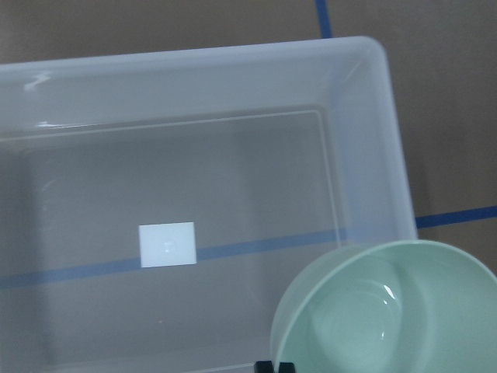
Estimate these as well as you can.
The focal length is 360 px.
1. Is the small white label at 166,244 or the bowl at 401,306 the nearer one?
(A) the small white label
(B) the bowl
B
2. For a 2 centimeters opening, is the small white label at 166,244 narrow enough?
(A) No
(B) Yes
A
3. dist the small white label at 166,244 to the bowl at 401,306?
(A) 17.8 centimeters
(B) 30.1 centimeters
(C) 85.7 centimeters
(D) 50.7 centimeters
A
